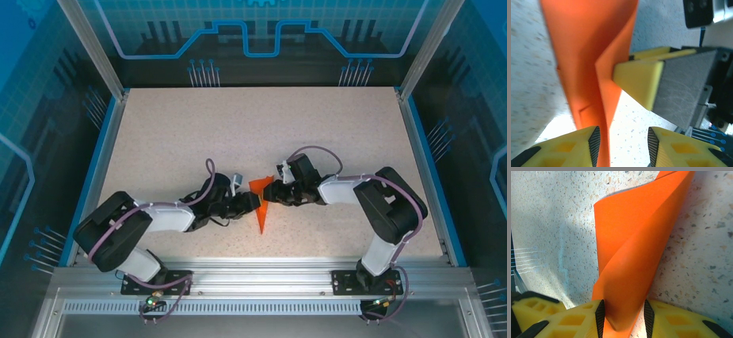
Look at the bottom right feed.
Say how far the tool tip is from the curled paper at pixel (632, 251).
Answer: 4 centimeters
